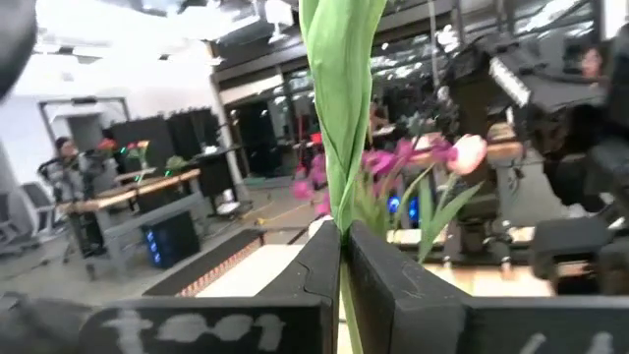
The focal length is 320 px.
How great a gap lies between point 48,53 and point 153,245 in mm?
2837

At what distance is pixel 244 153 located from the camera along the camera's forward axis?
5532 millimetres

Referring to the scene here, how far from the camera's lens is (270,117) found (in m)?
5.327

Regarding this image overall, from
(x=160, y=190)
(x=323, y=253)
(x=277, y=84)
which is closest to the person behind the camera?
(x=323, y=253)

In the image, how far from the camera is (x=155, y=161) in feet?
12.412

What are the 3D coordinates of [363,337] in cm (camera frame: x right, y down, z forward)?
(1.2, 4.2, 8.4)

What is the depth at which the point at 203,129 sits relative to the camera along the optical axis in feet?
14.934

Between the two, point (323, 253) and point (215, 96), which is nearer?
point (323, 253)

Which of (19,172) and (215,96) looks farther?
(215,96)

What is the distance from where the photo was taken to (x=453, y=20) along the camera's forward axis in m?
4.287

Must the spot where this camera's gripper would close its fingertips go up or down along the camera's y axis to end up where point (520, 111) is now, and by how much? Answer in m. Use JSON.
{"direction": "up", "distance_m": 0.102}

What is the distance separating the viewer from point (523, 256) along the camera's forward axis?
0.620 meters

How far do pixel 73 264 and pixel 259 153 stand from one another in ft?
9.794

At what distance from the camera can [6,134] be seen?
3667 mm

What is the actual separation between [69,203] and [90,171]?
0.375 meters

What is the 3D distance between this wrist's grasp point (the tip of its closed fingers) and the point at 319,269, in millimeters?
41

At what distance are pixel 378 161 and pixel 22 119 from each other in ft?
16.387

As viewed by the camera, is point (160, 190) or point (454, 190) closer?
point (454, 190)

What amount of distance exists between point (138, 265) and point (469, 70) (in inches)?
151.15

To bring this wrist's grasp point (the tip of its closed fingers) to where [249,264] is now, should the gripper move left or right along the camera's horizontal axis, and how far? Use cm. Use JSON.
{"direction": "left", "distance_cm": 12.5}

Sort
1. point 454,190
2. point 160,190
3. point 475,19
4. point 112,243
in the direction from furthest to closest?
point 475,19 > point 160,190 > point 112,243 > point 454,190

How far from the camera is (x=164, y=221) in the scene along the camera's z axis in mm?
3181

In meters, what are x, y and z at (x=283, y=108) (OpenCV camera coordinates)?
(-0.548, -1.183, 5.285)

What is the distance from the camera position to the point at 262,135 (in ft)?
17.764

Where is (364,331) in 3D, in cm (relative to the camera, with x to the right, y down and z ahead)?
(1.3, 4.0, 8.3)

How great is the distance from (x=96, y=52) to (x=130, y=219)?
2.583 metres

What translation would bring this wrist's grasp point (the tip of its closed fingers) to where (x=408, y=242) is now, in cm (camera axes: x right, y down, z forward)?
(22.3, 13.9, 69.8)
